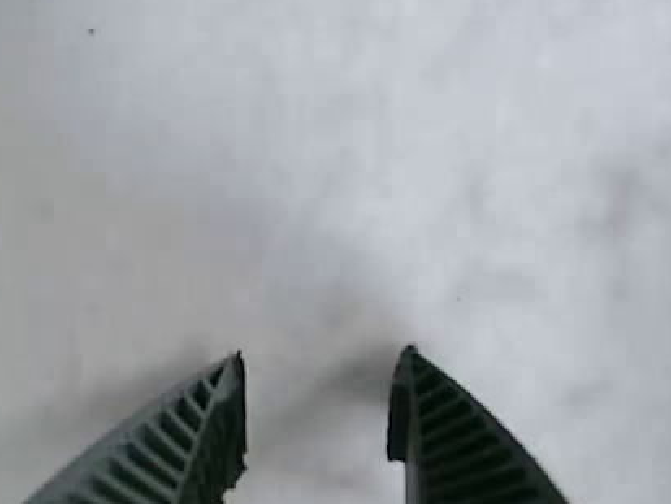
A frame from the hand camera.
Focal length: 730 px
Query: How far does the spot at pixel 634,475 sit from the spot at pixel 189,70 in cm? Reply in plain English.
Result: Estimated: 10.5 cm.
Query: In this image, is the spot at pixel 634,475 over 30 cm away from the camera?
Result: No.
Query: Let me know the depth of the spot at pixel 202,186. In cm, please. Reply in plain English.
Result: 13.0 cm or so.
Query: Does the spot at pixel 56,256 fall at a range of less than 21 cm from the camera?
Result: Yes.
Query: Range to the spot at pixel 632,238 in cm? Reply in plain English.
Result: The camera is 13.0 cm from the spot at pixel 632,238.
